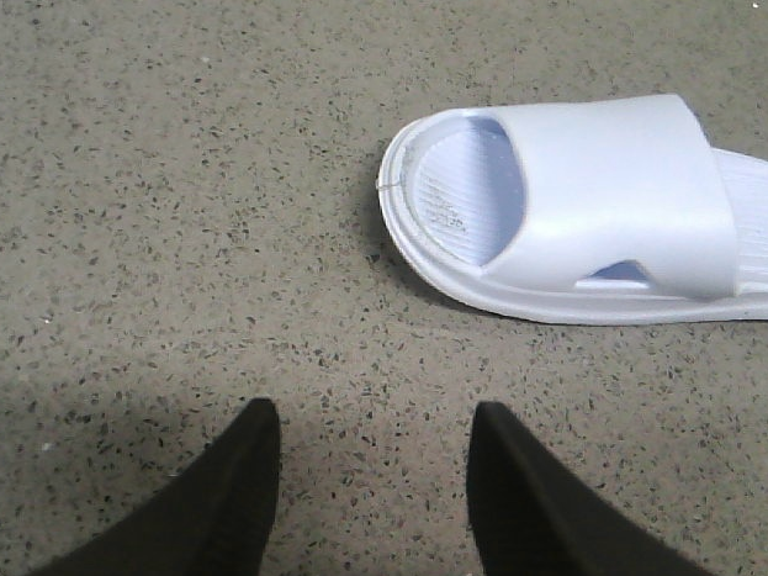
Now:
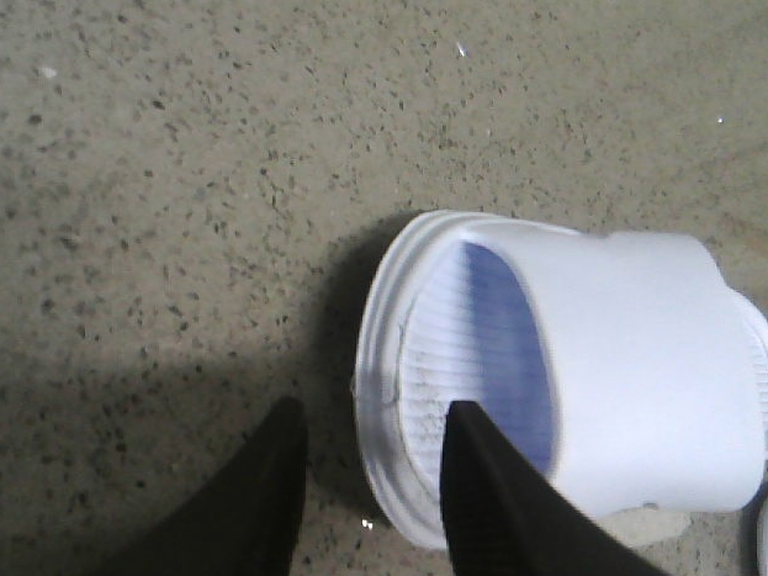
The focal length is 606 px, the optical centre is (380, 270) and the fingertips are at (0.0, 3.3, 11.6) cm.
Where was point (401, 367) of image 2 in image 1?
[412, 176]
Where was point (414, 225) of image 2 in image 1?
[432, 115]
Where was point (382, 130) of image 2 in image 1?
[418, 78]
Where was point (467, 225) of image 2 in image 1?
[472, 109]
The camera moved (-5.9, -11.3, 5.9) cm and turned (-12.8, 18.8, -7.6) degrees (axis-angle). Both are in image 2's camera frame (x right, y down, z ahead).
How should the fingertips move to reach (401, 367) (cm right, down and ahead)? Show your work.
Match in image 1: (412, 176)
Lens distortion: small
With the camera's turn undone = (412, 176) rotated by (12.8, -18.8, 7.6) degrees = (228, 15)
Disparity in y = 15 - 367 = -352 px
Pixels from centre = 15 - 270 = -255 px
Depth = (focal length × move down - pixels from centre × move ahead) / disparity = (606 × (-11.3) - (-255) × 5.9) / (-352) = (-6847.8 - (-1504.5)) / (-352) = -5343.3 / (-352) = 15.2 cm
Right of the camera = (x - centre x) × depth / focal length = (401 - 380) × 15.2 / 606 = 0.5 cm
Down from the camera = (y - centre y) × depth / focal length = (367 - 270) × 15.2 / 606 = 2.4 cm
From the fingertips = (right, down, depth) - fingertips = (0.5, 2.4, 15.2) - (0.0, 3.3, 11.6) = (0.5, -0.9, 3.6) cm
Would closing now pinch that exact spot? no
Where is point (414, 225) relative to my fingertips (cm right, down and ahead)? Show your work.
Match in image 1: (432, 115)
Lens distortion: small
With the camera's turn undone = (432, 115) rotated by (12.8, -18.8, 7.6) degrees = (258, -51)
Disparity in y = -51 - 225 = -276 px
Pixels from centre = -51 - 270 = -321 px
Depth = (focal length × move down - pixels from centre × move ahead) / disparity = (606 × (-11.3) - (-321) × 5.9) / (-276) = (-6847.8 - (-1893.9)) / (-276) = -4953.9 / (-276) = 17.9 cm
Right of the camera = (x - centre x) × depth / focal length = (414 - 380) × 17.9 / 606 = 1.0 cm
Down from the camera = (y - centre y) × depth / focal length = (225 - 270) × 17.9 / 606 = -1.3 cm
From the fingertips = (right, down, depth) - fingertips = (1.0, -1.3, 17.9) - (0.0, 3.3, 11.6) = (1.0, -4.6, 6.3) cm
Would closing now pinch that exact spot? no
